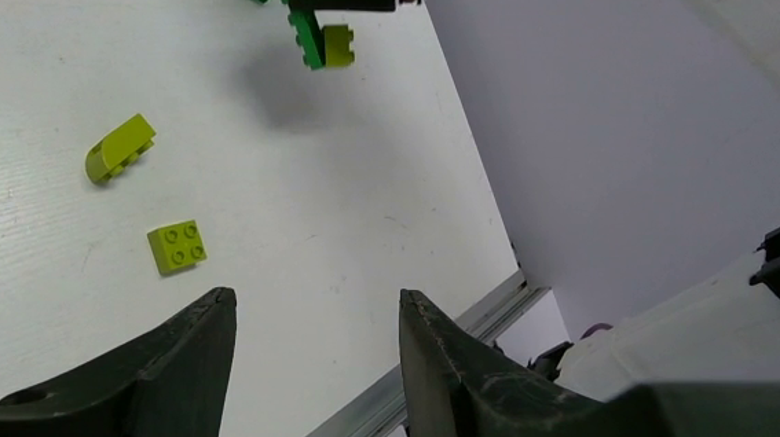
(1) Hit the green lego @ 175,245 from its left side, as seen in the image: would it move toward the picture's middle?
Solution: yes
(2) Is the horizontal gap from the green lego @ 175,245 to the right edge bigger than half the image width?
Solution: yes
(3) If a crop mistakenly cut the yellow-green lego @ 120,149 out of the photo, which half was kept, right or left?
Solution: right
